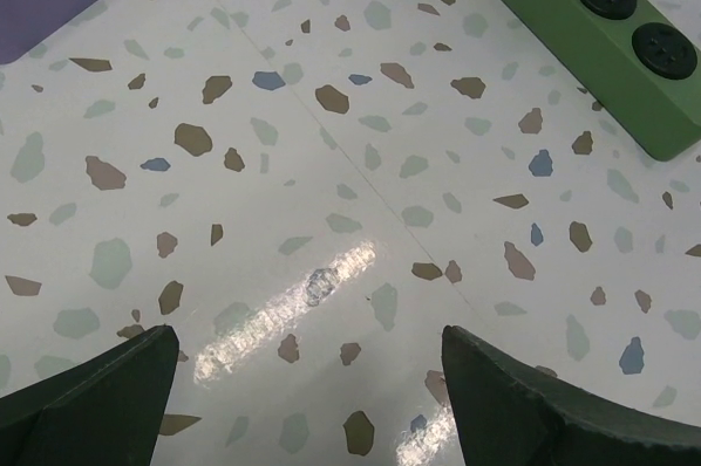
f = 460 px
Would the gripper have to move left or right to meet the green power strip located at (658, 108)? right
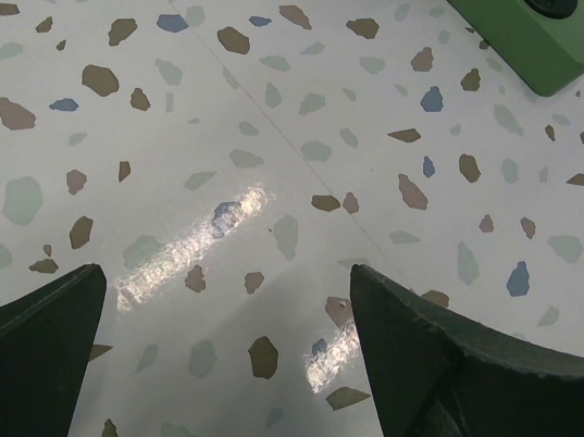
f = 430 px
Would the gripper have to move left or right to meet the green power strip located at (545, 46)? right
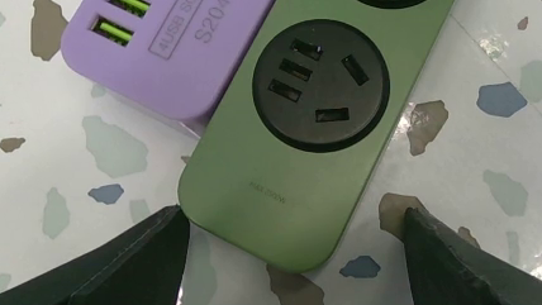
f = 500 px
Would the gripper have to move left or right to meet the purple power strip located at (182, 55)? left
